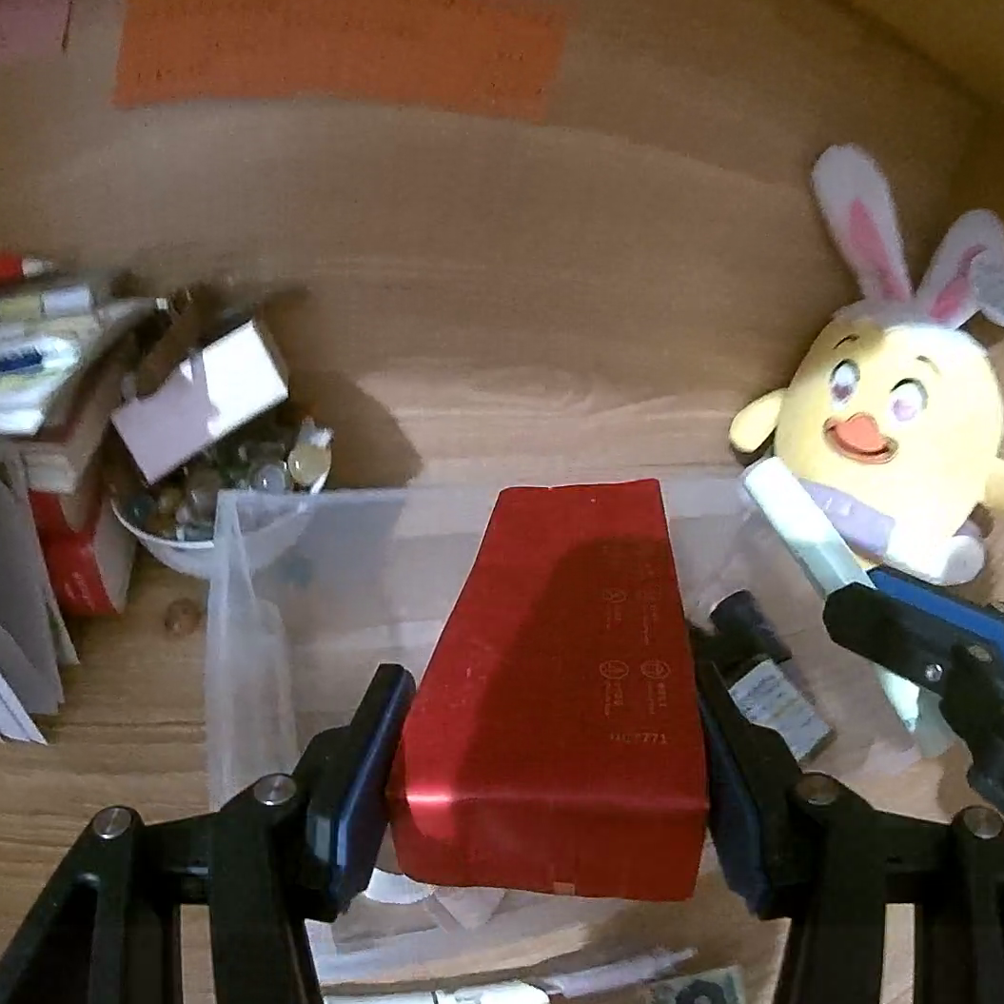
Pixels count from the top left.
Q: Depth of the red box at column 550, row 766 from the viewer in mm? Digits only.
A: 89
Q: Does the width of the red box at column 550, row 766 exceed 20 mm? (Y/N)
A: Y
